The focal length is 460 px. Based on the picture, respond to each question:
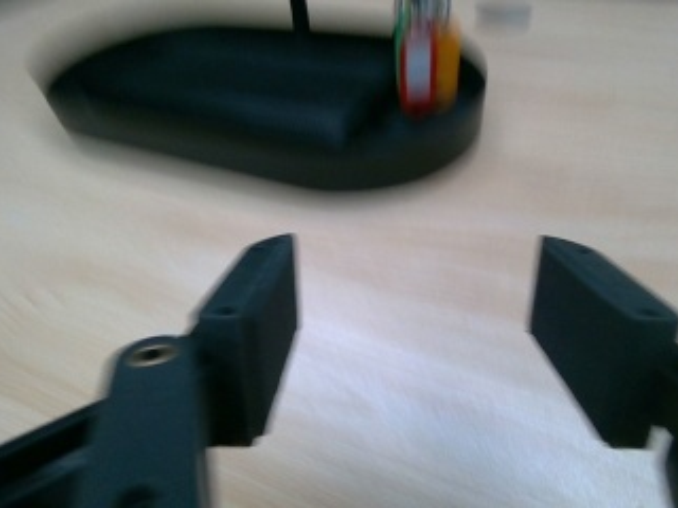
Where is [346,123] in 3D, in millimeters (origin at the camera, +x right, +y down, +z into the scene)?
(5, -68, 242)

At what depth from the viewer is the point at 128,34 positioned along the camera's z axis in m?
0.363

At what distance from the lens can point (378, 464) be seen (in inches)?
5.46

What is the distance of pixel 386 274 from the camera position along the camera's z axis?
191mm

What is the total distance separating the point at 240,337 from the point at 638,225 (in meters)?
0.197

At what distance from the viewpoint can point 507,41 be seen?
0.341 meters

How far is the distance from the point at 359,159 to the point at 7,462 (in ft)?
0.577

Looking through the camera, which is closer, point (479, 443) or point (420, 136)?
point (479, 443)

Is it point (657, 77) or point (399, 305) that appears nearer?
point (399, 305)

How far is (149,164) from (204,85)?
3.45 inches

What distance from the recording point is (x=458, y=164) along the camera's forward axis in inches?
9.43

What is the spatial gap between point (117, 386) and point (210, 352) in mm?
14

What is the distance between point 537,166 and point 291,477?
0.188m

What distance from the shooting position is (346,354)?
0.167 metres

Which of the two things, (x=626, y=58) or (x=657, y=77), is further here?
(x=626, y=58)

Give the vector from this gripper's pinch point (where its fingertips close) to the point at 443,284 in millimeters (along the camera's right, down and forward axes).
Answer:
(24, 6, 73)

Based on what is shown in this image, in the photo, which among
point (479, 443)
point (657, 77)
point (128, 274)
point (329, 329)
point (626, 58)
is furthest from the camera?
point (626, 58)

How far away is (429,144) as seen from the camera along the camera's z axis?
0.221 meters

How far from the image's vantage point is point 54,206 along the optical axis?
0.244 metres

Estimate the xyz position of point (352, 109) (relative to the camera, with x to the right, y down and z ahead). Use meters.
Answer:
(0.008, -0.079, 0.251)

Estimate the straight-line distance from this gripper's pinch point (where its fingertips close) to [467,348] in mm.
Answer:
65

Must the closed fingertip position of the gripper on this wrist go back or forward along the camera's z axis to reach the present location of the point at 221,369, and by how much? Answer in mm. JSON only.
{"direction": "back", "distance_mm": 37}

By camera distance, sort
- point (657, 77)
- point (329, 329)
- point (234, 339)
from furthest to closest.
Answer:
point (657, 77)
point (329, 329)
point (234, 339)

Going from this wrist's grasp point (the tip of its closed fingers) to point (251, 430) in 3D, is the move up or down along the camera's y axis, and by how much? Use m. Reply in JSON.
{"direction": "down", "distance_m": 0.022}

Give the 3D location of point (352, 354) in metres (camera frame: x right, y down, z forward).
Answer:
(0.005, 0.036, 0.166)

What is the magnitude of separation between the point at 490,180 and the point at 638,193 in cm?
7.1

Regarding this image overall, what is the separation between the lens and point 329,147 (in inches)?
8.39
